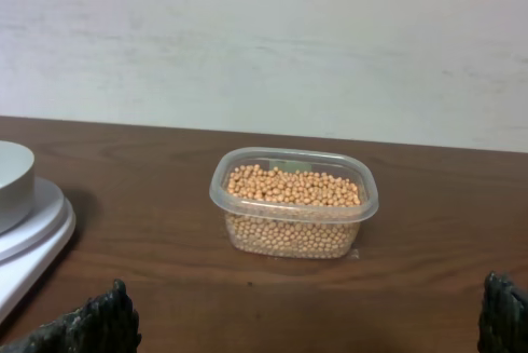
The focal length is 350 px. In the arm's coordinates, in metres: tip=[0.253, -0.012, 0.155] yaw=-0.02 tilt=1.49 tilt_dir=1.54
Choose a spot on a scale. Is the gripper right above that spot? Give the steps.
Scale: at (24, 247)
Where the gripper would land: below the picture
Gap right in the picture ≈ -0.225 m
Gap up in the picture ≈ 0.166 m
Picture right, in the arm's axes = (cos(yaw), sin(yaw)) = (cos(-0.02), sin(-0.02)) = (1.000, -0.020)
Picture up, in the arm's axes = (-sin(yaw), cos(yaw)) = (0.020, 1.000)
Move = gap right × picture right + gap up × picture up = -0.225 × (1.000, -0.020) + 0.166 × (0.020, 1.000) = (-0.222, 0.171) m
Target = tip + move = (0.253, -0.012) + (-0.222, 0.171) = (0.031, 0.159) m
Length of the move = √((-0.222)² + 0.171²) = 0.280 m
Lined up (within 0.02 m)? 0.280 ≥ 0.02, so no
